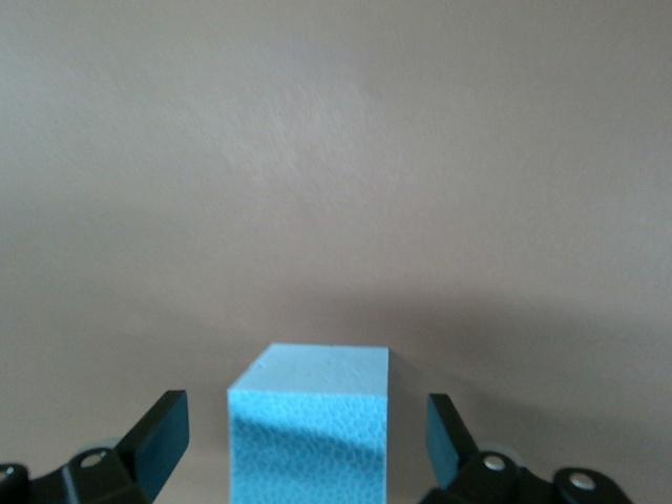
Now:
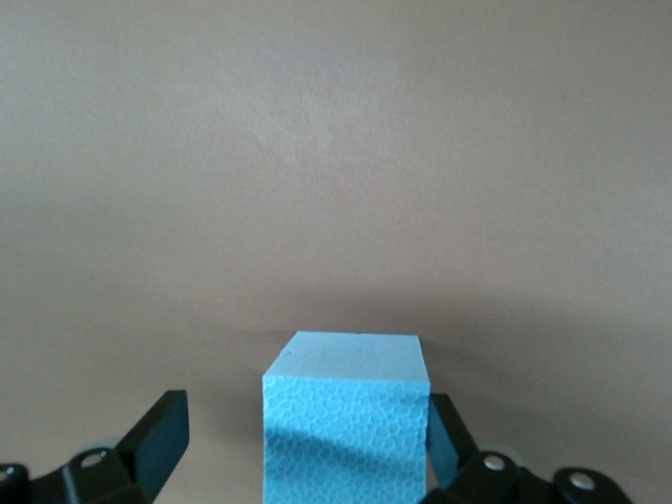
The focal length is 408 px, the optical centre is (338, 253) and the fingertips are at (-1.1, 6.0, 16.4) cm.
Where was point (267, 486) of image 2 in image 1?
[234, 496]
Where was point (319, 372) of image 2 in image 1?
[284, 386]
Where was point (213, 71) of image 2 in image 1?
[183, 97]
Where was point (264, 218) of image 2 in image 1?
[236, 236]
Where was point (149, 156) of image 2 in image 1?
[128, 178]
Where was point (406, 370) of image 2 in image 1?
[368, 384]
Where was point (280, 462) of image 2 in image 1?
[246, 473]
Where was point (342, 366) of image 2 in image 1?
[307, 380]
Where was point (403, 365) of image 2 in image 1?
[366, 379]
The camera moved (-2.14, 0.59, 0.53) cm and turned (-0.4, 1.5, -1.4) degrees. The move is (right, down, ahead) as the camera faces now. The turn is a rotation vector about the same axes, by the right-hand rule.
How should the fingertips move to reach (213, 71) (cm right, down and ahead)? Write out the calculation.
Match in image 1: (183, 97)
Lens distortion: small
Corrected for the turn = (183, 97) rotated by (0.4, -1.5, 1.4) degrees = (174, 88)
Disparity in x = 174 − 213 = -39 px
Pixels from centre = 174 − 338 = -164 px
Depth = (focal length × move right − pixels from centre × move ahead) ÷ disparity = (408 × (-2.14) − (-164) × 0.53) ÷ (-39) = (-873.12 − (-86.92)) ÷ (-39) = -786.2 ÷ (-39) = 20.2 cm
Right of the camera = (x − centre x) × depth ÷ focal length = (213 − 338) × 20.2 ÷ 408 = -6.2 cm
Down from the camera = (y − centre y) × depth ÷ focal length = (71 − 253) × 20.2 ÷ 408 = -9.0 cm
From the fingertips = (right, down, depth) − fingertips = (-6.2, -9.0, 20.2) − (-1.1, 6.0, 16.4) = (-5.1, -15.0, 3.8) cm
Between the fingers? no
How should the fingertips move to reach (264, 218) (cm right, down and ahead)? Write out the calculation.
Match in image 1: (236, 236)
Lens distortion: small
Corrected for the turn = (236, 236) rotated by (0.4, -1.5, 1.4) degrees = (225, 230)
Disparity in x = 225 − 264 = -39 px
Pixels from centre = 225 − 338 = -113 px
Depth = (focal length × move right − pixels from centre × move ahead) ÷ disparity = (408 × (-2.14) − (-113) × 0.53) ÷ (-39) = (-873.12 − (-59.89)) ÷ (-39) = -813.23 ÷ (-39) = 20.9 cm
Right of the camera = (x − centre x) × depth ÷ focal length = (264 − 338) × 20.9 ÷ 408 = -3.8 cm
Down from the camera = (y − centre y) × depth ÷ focal length = (218 − 253) × 20.9 ÷ 408 = -1.8 cm
From the fingertips = (right, down, depth) − fingertips = (-3.8, -1.8, 20.9) − (-1.1, 6.0, 16.4) = (-2.7, -7.8, 4.5) cm
Between the fingers? no
